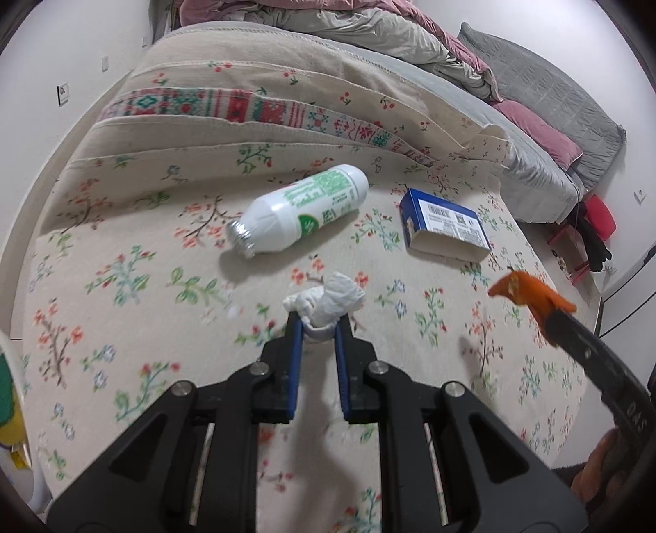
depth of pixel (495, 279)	21.9 centimeters
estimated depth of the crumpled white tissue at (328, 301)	10.9 centimeters
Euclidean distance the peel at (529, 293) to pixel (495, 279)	11.4 centimeters
